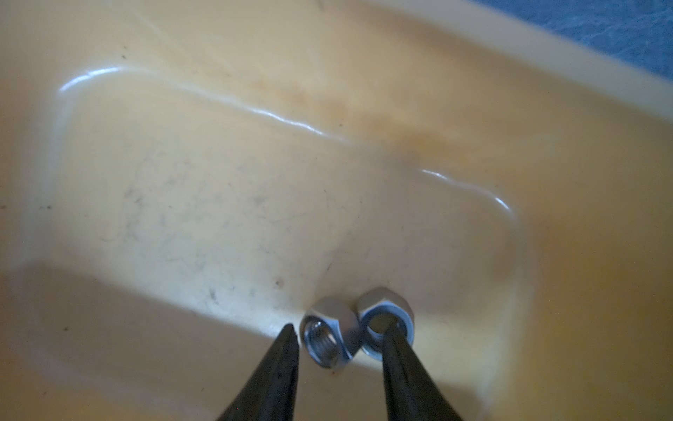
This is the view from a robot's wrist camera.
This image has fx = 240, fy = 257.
How far off is the surface at (311,408) from whoever took this picture? (in millimetres) Return JSON.
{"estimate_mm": 111}

Please report the distance between the lens and the surface at (153,44). (in millimetres) Return JSON.
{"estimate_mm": 95}

The surface at (529,210) — depth? (in millimetres) Return JSON.
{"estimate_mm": 105}

I'd like the distance from the camera to the surface at (70,182). (in millimetres) Return JSON.
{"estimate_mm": 100}

